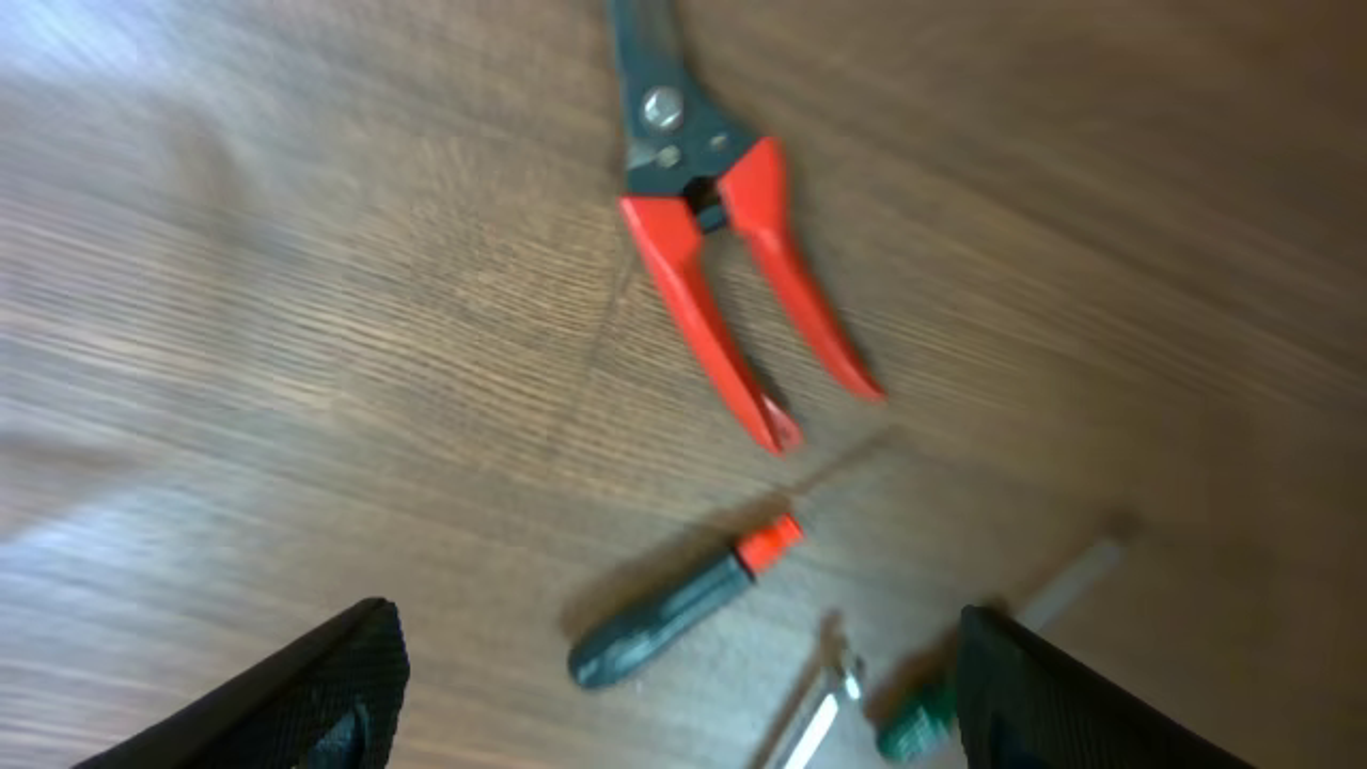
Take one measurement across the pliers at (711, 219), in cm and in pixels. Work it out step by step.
Real size ≈ 4.8 cm
Edges: (639, 251), (784, 188)
Apparent size = √((784 − 639)² + (251 − 188)²) = 158 px
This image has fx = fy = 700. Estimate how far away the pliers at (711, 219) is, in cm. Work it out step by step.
Distance = focal length × real size / apparent size = 700 × 4.8 / 158 = 21.3 cm
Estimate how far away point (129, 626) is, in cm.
24.3
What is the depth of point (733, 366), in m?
0.222
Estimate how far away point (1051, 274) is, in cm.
24.2
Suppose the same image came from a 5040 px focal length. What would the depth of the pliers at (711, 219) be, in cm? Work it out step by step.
Distance = focal length × real size / apparent size = 5040 × 4.8 / 158 = 153.1 cm
